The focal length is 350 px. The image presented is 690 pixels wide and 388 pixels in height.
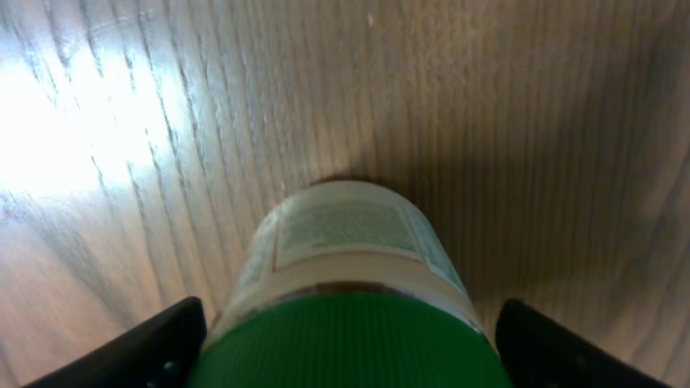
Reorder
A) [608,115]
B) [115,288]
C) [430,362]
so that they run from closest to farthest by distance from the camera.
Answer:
[430,362] → [608,115] → [115,288]

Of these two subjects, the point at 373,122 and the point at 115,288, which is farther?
the point at 115,288

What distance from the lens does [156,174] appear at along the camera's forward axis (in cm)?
12.1

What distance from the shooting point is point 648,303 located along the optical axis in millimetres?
139

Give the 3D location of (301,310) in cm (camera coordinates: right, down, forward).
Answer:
(-0.9, 2.2, 6.6)

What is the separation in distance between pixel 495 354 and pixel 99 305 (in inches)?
5.93

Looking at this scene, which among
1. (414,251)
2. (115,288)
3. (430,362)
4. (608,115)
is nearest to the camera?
(430,362)

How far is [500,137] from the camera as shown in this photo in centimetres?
11.6

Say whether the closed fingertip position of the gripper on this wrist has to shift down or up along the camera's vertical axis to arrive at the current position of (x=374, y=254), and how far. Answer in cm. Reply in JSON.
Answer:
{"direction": "up", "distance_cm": 2.0}

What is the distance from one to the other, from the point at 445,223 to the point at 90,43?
0.130m

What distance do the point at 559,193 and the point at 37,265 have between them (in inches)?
7.83

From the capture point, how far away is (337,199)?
0.107 meters

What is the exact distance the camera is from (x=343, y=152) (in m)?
0.118

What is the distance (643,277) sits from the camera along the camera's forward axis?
0.135m

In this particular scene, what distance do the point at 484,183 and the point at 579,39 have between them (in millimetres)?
51

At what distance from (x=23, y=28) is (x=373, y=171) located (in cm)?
11.6

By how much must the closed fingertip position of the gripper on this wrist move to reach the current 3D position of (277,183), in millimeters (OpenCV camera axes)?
(-23, -37, 27)

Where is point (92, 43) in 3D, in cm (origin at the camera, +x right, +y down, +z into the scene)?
(-7.8, -4.6, 10.6)

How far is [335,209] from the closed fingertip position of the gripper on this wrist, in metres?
0.030

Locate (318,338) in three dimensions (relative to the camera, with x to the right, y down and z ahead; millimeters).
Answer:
(-5, 25, 60)

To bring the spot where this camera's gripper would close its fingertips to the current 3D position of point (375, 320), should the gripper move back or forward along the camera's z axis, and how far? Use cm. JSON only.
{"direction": "back", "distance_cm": 3.2}

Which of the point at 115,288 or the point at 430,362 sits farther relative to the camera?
the point at 115,288

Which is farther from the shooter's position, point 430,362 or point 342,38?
point 342,38

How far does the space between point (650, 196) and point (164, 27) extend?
17.1cm

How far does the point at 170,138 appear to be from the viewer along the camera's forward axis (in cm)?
11.7

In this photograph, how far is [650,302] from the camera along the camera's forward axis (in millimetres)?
139

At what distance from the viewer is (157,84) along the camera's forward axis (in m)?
0.110
